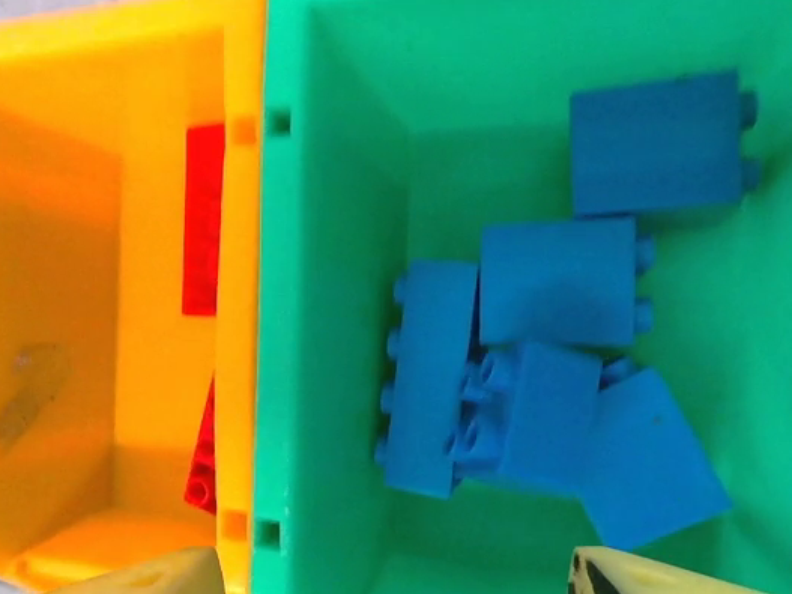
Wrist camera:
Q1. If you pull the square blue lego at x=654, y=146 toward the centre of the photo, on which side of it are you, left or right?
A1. left

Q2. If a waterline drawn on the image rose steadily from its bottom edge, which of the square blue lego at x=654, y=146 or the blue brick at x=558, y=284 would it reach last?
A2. the square blue lego

